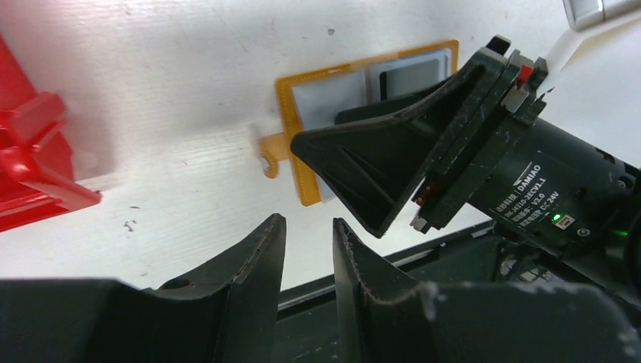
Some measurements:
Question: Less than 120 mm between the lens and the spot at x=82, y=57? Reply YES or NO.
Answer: NO

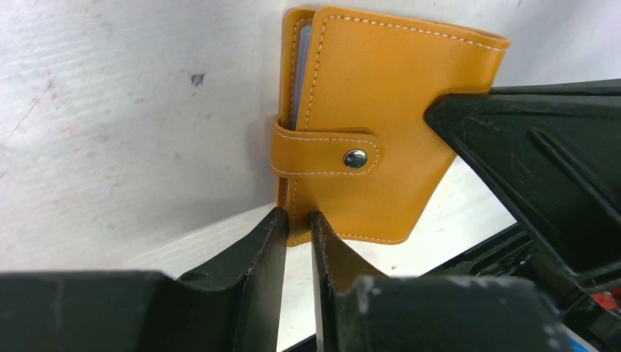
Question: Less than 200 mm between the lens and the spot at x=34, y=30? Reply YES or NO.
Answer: YES

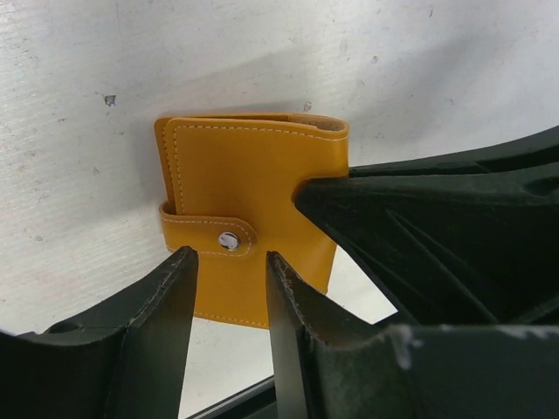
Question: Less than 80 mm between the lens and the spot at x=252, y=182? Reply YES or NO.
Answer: NO

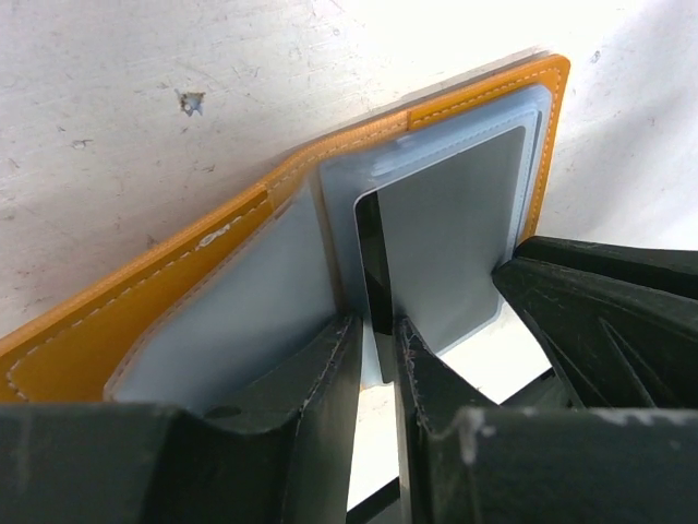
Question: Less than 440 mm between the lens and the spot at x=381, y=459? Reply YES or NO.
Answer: YES

